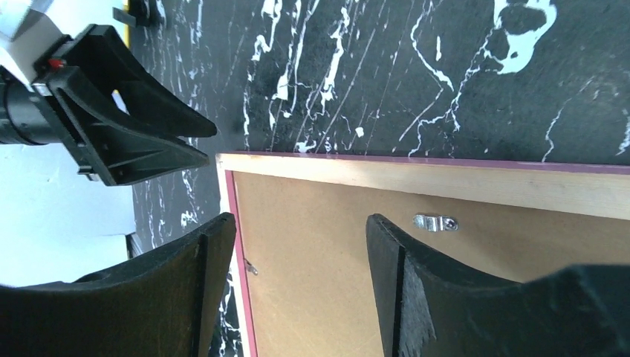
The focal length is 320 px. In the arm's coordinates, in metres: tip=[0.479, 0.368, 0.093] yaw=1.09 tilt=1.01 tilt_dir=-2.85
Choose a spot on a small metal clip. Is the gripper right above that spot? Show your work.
Small metal clip: pixel (436, 223)
Going straight down, the gripper lands at: (377, 196)
Offset right in the picture ≈ 0.037 m
Offset up in the picture ≈ -0.008 m
Picture right, in the arm's axes = (cos(yaw), sin(yaw)) = (cos(1.09), sin(1.09)) = (0.462, 0.887)
Picture up, in the arm's axes = (-sin(yaw), cos(yaw)) = (-0.887, 0.462)
Move = offset right · picture right + offset up · picture up = 0.037 · (0.462, 0.887) + (-0.008) · (-0.887, 0.462) = (0.024, 0.029) m
Goal = tip + move = (0.479, 0.368) + (0.024, 0.029) = (0.503, 0.397) m
Length of the move = √(0.024² + 0.029²) = 0.038 m
Lined up (within 0.02 m)? 0.038 ≥ 0.02, so no
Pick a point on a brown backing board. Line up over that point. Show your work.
Brown backing board: pixel (302, 216)
Going straight down, the gripper lands at: (377, 196)
Offset right in the picture ≈ -0.067 m
Offset up in the picture ≈ -0.028 m
Picture right, in the arm's axes = (cos(yaw), sin(yaw)) = (cos(1.09), sin(1.09)) = (0.462, 0.887)
Picture up, in the arm's axes = (-sin(yaw), cos(yaw)) = (-0.887, 0.462)
Move = offset right · picture right + offset up · picture up = -0.067 · (0.462, 0.887) + (-0.028) · (-0.887, 0.462) = (-0.006, -0.072) m
Goal = tip + move = (0.479, 0.368) + (-0.006, -0.072) = (0.473, 0.296) m
Length of the move = √((-0.006)² + (-0.072)²) = 0.072 m
Lined up already (within 0.02 m)? 0.072 ≥ 0.02, so no
